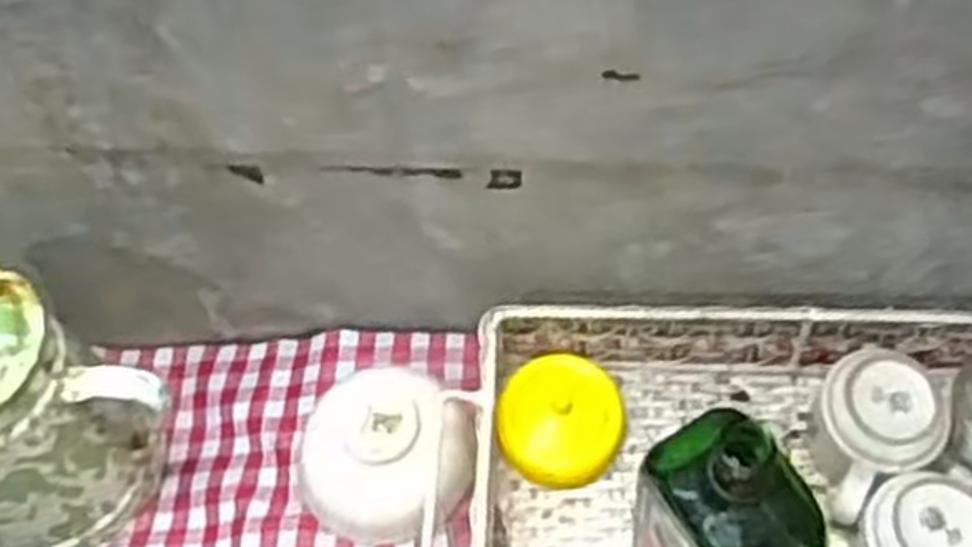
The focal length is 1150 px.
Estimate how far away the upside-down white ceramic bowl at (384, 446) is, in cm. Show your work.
Edge pixels: (294, 457), (475, 457)
Real size ≈ 11.2 cm
Size in pixels = 475 − 294 = 181 px
Distance = focal length × real size ÷ size in pixels = 1150 × 11.2 ÷ 181 = 71.2 cm
